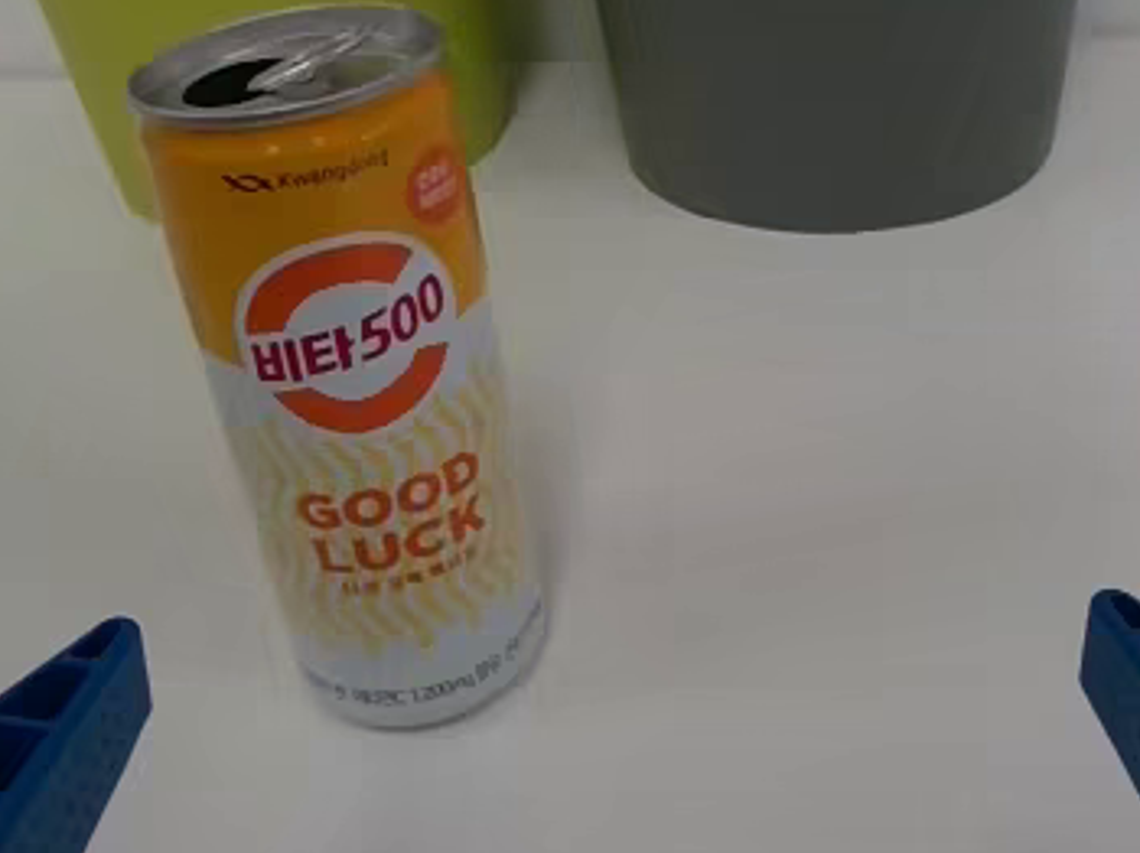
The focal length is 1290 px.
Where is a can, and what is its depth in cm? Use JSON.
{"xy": [320, 223], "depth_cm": 19.5}
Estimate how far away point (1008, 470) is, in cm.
30.9
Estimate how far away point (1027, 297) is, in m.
0.377
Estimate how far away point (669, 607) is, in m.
0.280
